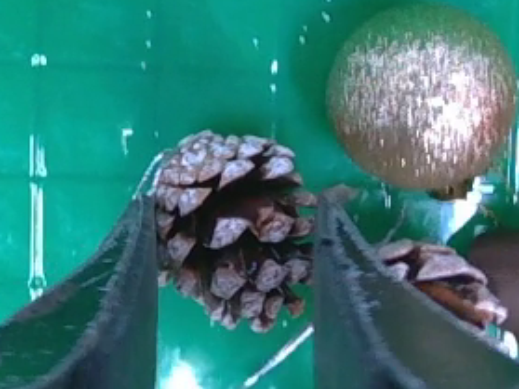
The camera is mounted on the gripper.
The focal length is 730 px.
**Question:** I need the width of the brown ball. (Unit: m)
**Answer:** 0.035 meters

